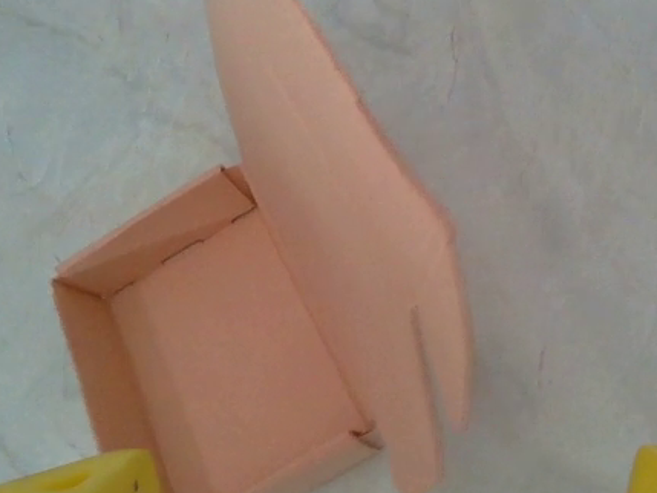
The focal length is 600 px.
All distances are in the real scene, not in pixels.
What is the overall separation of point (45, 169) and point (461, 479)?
31.4cm

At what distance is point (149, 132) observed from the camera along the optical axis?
0.383 metres

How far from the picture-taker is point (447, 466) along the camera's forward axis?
25.9 cm

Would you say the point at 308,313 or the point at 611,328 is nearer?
the point at 611,328

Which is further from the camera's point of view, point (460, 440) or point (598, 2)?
point (598, 2)

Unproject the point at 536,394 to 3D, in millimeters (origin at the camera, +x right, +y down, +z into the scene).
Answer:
(92, 66, 258)

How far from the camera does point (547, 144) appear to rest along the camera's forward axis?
0.300 m

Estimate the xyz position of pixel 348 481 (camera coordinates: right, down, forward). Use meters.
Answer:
(0.009, 0.106, 0.270)

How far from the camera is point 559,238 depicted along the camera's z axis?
11.05 inches

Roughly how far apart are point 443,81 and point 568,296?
0.457ft

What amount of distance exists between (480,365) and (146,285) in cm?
18.5

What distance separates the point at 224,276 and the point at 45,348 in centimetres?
11.1

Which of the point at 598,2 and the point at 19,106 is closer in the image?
the point at 598,2

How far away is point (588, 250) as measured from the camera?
0.274m

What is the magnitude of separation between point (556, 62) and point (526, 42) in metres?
0.022

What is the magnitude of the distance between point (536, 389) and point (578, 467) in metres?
0.036

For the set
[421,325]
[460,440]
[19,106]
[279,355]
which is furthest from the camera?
[19,106]

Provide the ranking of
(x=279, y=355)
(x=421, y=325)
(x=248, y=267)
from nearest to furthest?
1. (x=421, y=325)
2. (x=279, y=355)
3. (x=248, y=267)

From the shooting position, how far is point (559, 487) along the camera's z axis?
0.243m

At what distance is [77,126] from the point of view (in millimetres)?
403

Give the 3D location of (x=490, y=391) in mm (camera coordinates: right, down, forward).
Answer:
(73, 65, 265)

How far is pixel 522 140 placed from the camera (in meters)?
0.305

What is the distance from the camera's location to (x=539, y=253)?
0.921ft
